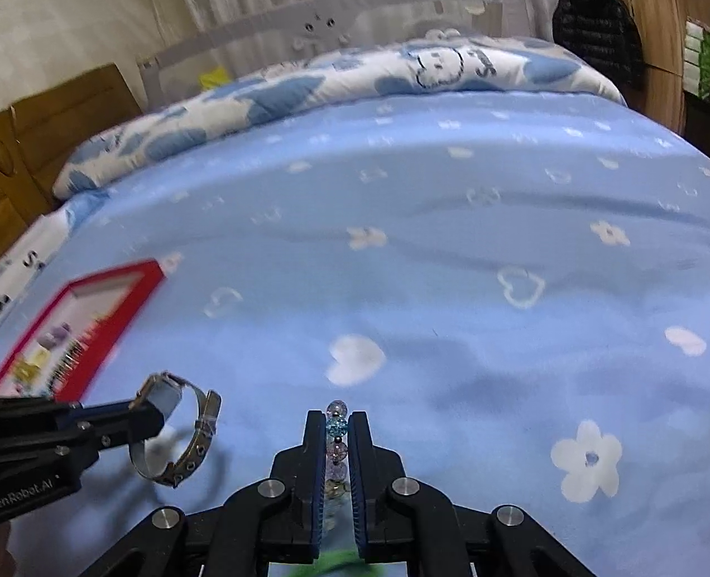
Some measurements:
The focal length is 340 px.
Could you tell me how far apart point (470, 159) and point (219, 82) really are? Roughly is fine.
152 cm.

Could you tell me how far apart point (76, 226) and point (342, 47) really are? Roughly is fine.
129 cm.

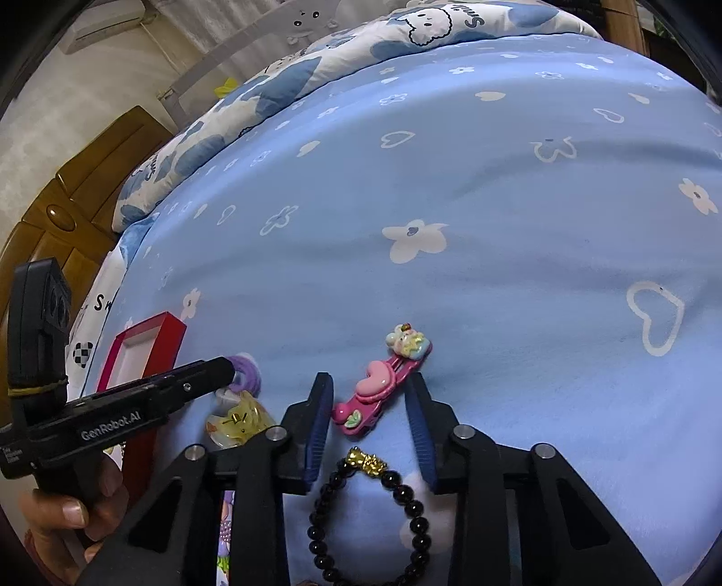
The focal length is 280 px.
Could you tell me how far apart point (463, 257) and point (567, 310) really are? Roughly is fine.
6 cm.

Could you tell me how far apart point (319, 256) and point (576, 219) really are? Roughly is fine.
17 cm.

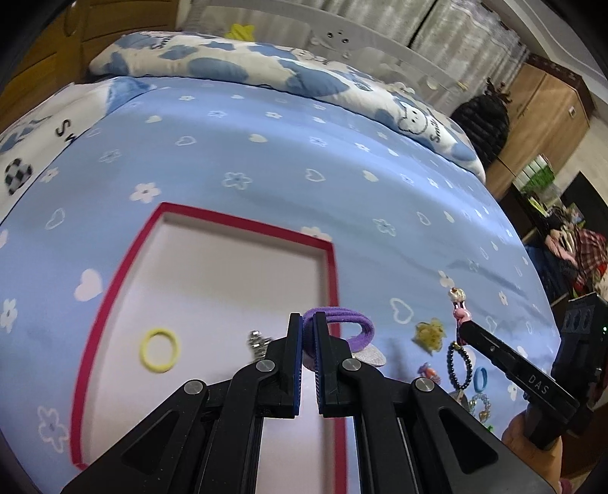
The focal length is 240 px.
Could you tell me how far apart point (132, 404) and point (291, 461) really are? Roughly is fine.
14 cm.

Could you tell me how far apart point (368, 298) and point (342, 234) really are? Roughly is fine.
10 cm.

